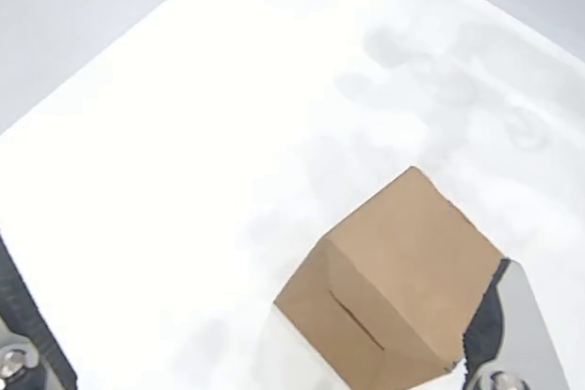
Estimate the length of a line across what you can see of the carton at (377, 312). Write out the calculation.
Physical span ≈ 11.0 cm
Opposite edges: (327, 362), (471, 222)
Span in pixels = √((471 - 327)² + (362 - 222)²) = 201 px
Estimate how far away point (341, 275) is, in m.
0.215
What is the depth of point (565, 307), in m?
0.345
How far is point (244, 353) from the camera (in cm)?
25.3
